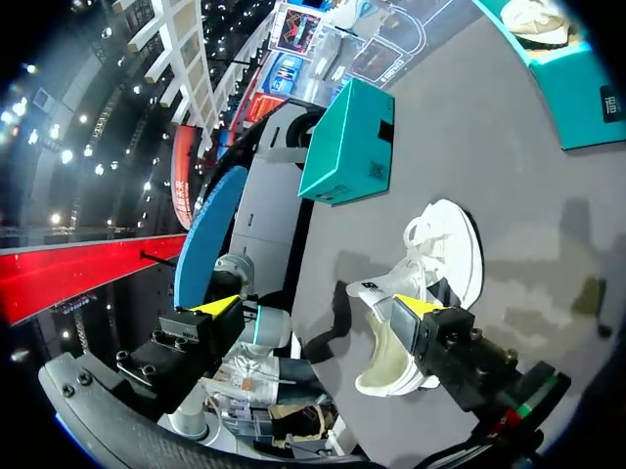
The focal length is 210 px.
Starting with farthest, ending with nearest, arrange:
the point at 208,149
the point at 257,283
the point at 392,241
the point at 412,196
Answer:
the point at 208,149, the point at 257,283, the point at 392,241, the point at 412,196

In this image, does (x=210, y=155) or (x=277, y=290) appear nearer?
(x=277, y=290)

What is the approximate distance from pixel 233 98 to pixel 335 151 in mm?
7111

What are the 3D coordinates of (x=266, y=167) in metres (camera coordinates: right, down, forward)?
(-0.674, -0.758, 2.623)

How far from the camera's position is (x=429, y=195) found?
13.28 inches

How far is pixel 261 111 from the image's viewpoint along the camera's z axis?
6.03 meters

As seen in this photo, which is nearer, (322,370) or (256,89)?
(322,370)

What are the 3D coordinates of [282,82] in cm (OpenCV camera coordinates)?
(-124.6, -502.5, 601.5)

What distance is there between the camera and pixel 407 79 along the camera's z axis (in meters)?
0.44

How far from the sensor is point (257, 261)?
8.461ft

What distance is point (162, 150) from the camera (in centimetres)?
489.9

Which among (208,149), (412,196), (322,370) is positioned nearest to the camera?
(412,196)

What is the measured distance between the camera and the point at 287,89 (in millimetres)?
6087

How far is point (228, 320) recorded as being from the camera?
3.48 inches

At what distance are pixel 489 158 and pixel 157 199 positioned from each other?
23.954ft

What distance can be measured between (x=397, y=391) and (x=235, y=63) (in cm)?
887.6

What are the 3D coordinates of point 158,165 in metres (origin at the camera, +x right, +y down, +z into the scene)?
(-4.988, -1.864, 4.940)

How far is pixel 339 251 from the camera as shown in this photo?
657 millimetres

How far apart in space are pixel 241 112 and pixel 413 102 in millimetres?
7064

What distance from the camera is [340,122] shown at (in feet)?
2.26

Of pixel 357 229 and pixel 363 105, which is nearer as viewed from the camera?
pixel 363 105

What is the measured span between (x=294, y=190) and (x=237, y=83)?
6.09 meters

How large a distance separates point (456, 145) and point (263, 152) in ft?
8.71
